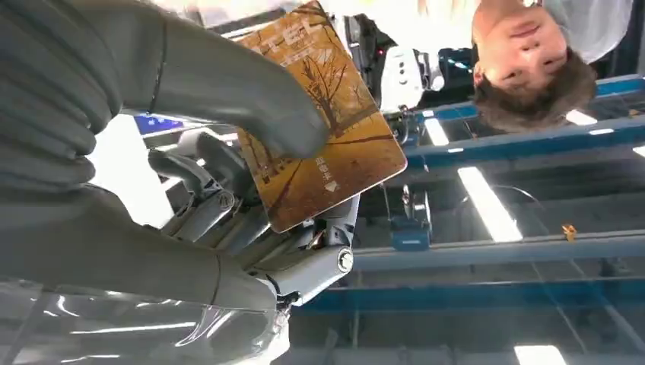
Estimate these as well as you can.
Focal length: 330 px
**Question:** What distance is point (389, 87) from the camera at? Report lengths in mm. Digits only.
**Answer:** 1920

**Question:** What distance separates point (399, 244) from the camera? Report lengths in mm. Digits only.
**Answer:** 2265

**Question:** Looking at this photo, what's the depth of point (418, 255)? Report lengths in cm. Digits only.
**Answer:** 224.9

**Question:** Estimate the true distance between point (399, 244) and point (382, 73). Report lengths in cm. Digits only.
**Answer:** 113.3

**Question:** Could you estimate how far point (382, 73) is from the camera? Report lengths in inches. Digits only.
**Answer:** 74.0

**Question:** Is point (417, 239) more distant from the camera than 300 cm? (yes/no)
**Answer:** No

